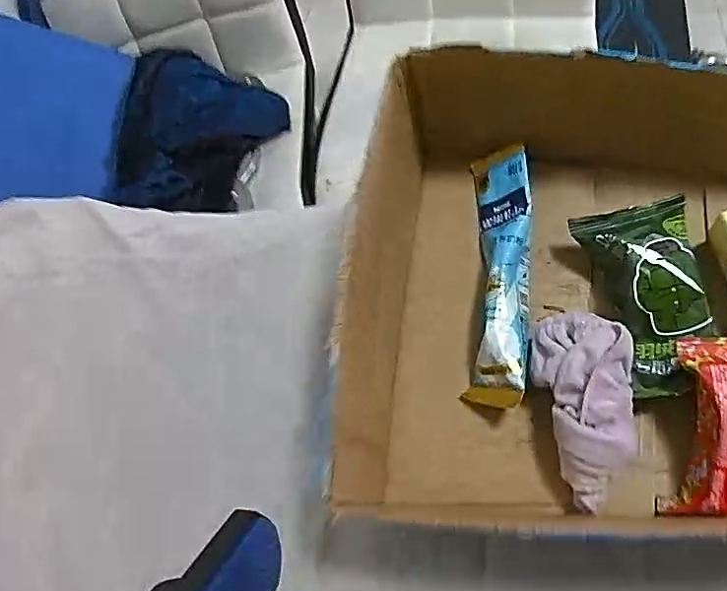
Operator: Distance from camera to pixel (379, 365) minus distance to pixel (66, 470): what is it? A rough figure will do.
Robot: approximately -0.06 metres
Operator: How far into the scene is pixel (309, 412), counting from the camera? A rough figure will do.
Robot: approximately 0.37 metres
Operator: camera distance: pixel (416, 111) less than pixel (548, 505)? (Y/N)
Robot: N
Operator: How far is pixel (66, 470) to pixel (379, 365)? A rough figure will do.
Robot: approximately 0.25 metres
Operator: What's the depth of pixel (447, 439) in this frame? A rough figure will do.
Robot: approximately 0.34 metres
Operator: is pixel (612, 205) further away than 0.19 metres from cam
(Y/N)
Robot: Y
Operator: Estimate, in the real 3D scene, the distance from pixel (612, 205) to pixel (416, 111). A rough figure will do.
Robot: approximately 0.14 metres
